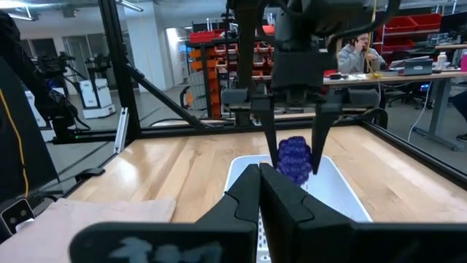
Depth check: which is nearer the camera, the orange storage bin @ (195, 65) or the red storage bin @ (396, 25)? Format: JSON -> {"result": "orange storage bin"}
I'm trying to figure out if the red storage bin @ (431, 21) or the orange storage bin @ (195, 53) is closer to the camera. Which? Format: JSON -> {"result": "orange storage bin"}
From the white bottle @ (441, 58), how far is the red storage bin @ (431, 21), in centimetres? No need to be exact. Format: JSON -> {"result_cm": 190}
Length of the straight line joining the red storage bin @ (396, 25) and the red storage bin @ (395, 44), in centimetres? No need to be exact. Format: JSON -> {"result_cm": 29}
